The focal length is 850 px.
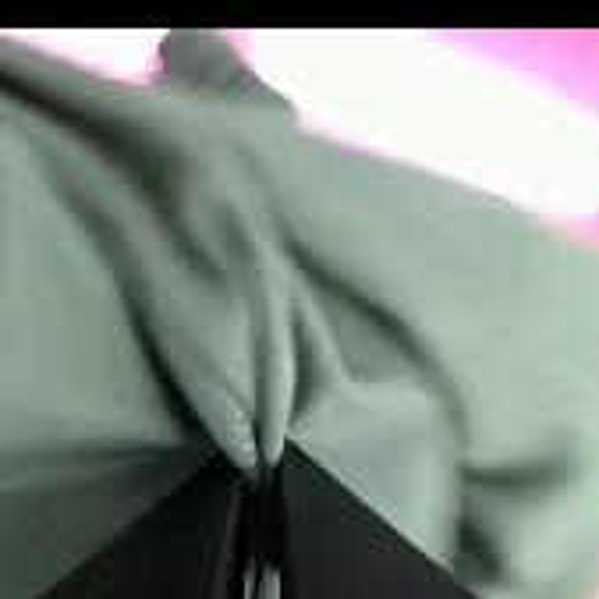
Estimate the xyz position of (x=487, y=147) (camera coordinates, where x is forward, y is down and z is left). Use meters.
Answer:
(0.307, -0.054, -0.066)

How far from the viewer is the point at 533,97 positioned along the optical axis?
31.1 cm

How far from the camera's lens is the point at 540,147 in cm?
31.4

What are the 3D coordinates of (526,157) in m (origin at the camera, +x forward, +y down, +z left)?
(0.312, -0.051, -0.081)

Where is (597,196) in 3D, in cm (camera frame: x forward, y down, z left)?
(32.4, -3.8, -11.0)

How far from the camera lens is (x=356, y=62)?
28.9 centimetres

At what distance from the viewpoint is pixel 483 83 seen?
30.4 centimetres

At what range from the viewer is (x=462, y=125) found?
0.303 metres

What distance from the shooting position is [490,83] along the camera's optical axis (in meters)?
0.305

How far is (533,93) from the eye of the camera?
0.311 m

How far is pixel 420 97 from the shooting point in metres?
0.298

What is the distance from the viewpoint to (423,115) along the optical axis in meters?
0.298
